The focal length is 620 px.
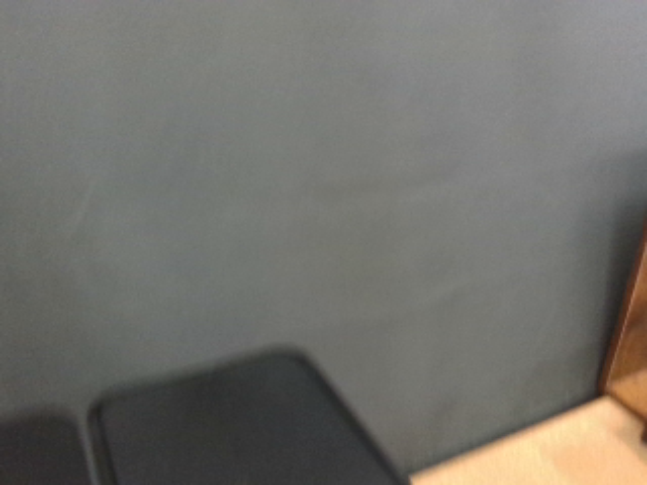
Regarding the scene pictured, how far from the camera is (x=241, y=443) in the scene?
0.289 metres

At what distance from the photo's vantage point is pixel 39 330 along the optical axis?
42.8 cm

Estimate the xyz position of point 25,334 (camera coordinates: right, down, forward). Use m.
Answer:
(-0.210, 0.063, 0.426)

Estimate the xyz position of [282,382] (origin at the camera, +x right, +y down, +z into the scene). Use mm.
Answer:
(-27, 75, 330)

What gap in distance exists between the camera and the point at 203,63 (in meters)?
0.442

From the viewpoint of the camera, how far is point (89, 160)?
0.412 m

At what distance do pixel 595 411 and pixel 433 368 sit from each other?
0.256m

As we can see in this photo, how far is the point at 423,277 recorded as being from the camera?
616mm

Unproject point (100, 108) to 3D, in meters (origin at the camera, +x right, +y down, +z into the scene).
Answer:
(-0.153, -0.088, 0.408)

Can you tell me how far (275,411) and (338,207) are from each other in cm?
26.0

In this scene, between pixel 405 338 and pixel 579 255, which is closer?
pixel 405 338

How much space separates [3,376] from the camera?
0.431 metres

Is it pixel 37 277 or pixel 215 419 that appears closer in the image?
pixel 215 419

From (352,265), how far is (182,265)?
0.531ft

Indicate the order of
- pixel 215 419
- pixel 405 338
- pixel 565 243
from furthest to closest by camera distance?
pixel 565 243
pixel 405 338
pixel 215 419

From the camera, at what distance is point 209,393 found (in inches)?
12.62

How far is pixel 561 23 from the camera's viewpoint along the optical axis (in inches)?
23.66

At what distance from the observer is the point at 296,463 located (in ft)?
0.916

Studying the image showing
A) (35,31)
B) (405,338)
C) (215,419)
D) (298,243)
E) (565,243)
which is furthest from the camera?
(565,243)

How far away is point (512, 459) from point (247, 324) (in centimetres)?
36.2

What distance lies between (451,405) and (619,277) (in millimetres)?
275

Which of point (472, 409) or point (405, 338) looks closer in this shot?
point (405, 338)

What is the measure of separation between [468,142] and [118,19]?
1.094 ft
